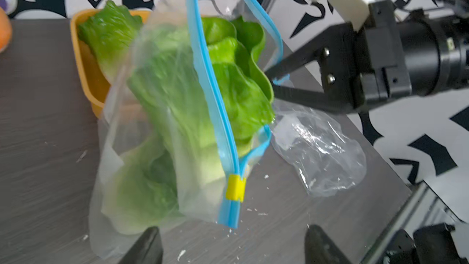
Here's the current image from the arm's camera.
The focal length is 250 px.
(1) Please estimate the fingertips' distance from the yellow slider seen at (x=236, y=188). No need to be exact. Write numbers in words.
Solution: Forty-one millimetres.
